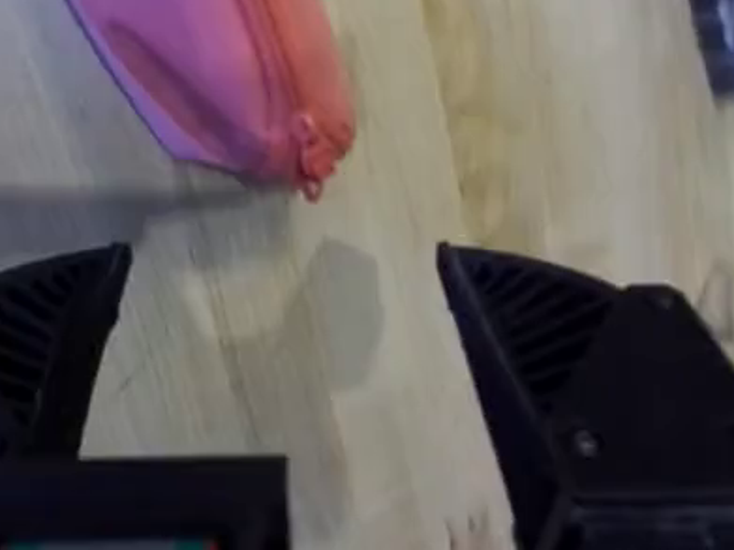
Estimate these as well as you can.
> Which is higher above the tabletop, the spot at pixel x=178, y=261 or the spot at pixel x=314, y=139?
the spot at pixel x=314, y=139
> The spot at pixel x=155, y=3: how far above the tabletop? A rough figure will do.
7cm
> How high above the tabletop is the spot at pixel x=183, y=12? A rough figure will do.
8cm
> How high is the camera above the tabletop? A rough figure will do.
29cm
